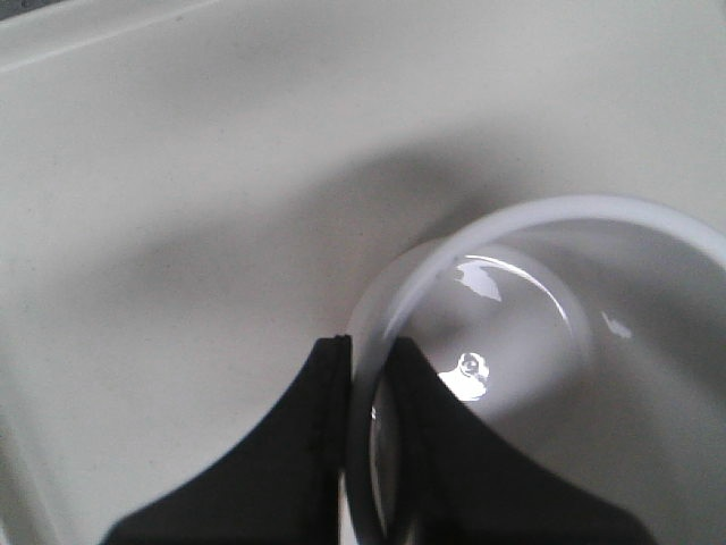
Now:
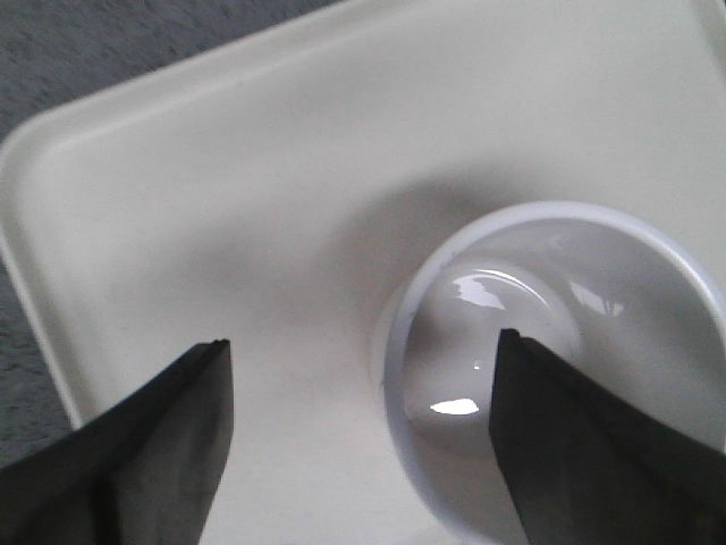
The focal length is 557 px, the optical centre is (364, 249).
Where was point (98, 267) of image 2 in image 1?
out of view
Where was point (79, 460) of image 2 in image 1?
on the gripper
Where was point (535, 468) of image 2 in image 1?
on the gripper
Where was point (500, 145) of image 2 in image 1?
[497, 110]
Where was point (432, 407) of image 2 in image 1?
hidden
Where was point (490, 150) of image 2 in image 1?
[485, 115]
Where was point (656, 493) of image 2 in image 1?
on the gripper
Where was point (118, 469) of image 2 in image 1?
on the gripper
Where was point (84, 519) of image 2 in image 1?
on the gripper
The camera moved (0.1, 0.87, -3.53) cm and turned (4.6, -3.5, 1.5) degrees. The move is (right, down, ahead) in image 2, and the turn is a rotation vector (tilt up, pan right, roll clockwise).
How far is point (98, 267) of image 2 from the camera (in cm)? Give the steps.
In image 1: out of view, so can't triangulate
Estimated depth: about 21.5 cm
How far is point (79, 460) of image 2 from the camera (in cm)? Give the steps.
In image 1: it moves with the camera, so can't triangulate
Estimated depth: about 6.9 cm
